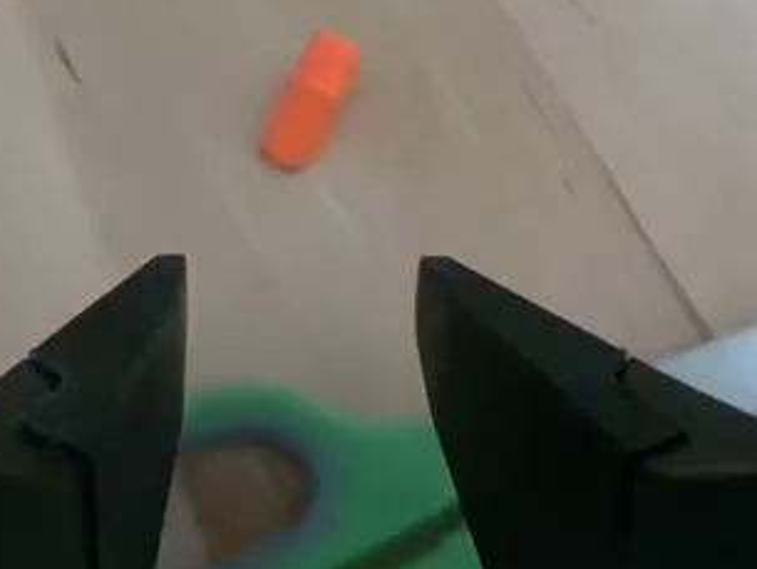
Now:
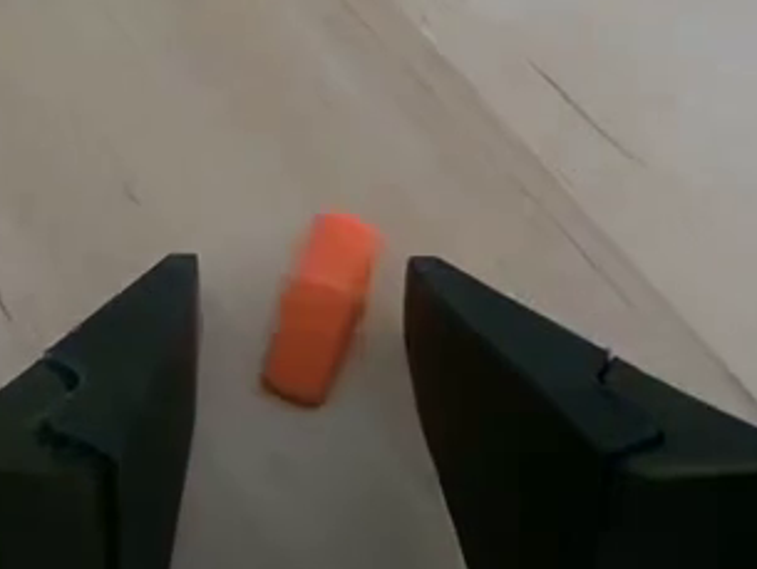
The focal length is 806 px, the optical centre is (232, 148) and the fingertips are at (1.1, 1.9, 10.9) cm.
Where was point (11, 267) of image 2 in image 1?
[83, 51]
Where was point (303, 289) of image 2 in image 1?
[297, 89]
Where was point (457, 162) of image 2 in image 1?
[439, 6]
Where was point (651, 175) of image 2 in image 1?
[601, 32]
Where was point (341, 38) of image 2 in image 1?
out of view
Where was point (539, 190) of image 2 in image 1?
[504, 36]
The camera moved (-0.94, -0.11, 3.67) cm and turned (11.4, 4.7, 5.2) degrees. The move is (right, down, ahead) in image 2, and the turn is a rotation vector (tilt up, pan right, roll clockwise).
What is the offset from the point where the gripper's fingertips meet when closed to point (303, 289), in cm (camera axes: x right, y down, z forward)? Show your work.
In image 1: (297, 89)
Lens distortion: small
Without the rotation = (297, 89) rotated by (-11.4, -4.7, -5.2) degrees = (232, 247)
Parallax in x = 232 − 303 = -71 px
Pixels from centre = 232 − 232 = 0 px
Depth = (focal length × move right − pixels from centre × move ahead) / parallax = (806 × (-0.94) − 0 × 3.67) / (-71) = (-757.64 − 0) / (-71) = -757.64 / (-71) = 10.7 cm
Right of the camera = (x − centre x) × depth / focal length = (303 − 232) × 10.7 / 806 = 0.9 cm
Down from the camera = (y − centre y) × depth / focal length = (289 − 148) × 10.7 / 806 = 1.9 cm
Offset = (right, down, depth) − fingertips = (0.9, 1.9, 10.7) − (1.1, 1.9, 10.9) = (-0.2, 0.0, -0.2) cm
Between the fingers? yes
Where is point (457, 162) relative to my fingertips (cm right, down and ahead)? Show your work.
In image 1: (439, 6)
Lens distortion: small
Without the rotation = (439, 6) rotated by (-11.4, -4.7, -5.2) degrees = (361, 154)
Parallax in x = 361 − 457 = -96 px
Pixels from centre = 361 − 232 = 129 px
Depth = (focal length × move right − pixels from centre × move ahead) / parallax = (806 × (-0.94) − 129 × 3.67) / (-96) = (-757.64 − 473.43) / (-96) = -1231.07 / (-96) = 12.8 cm
Right of the camera = (x − centre x) × depth / focal length = (457 − 232) × 12.8 / 806 = 3.6 cm
Down from the camera = (y − centre y) × depth / focal length = (162 − 148) × 12.8 / 806 = 0.2 cm
Offset = (right, down, depth) − fingertips = (3.6, 0.2, 12.8) − (1.1, 1.9, 10.9) = (2.5, -1.7, 1.9) cm
Between the fingers? no
